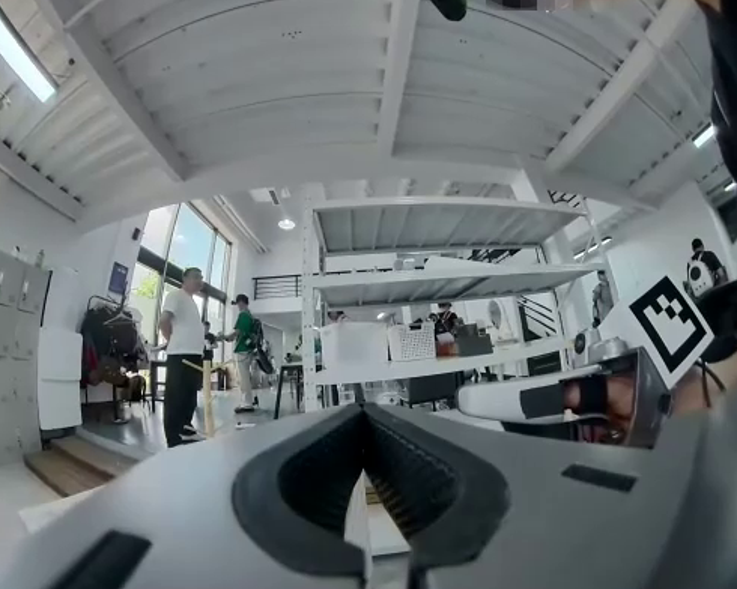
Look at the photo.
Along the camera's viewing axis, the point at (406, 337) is 131.2 cm out.
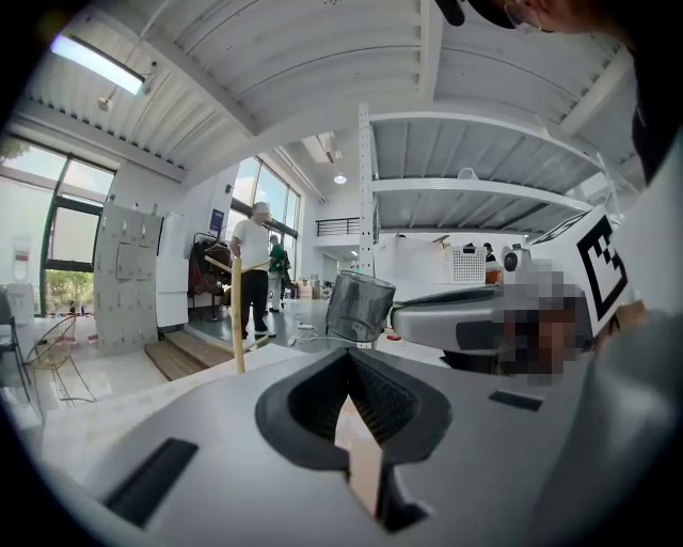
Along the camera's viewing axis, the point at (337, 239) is 747.1 cm out.
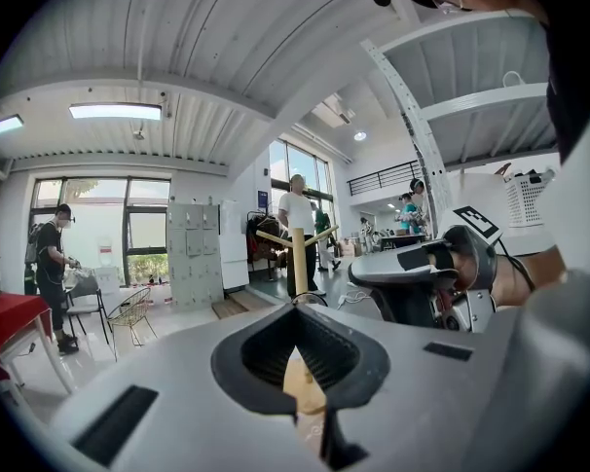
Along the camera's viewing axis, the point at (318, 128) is 518.2 cm out.
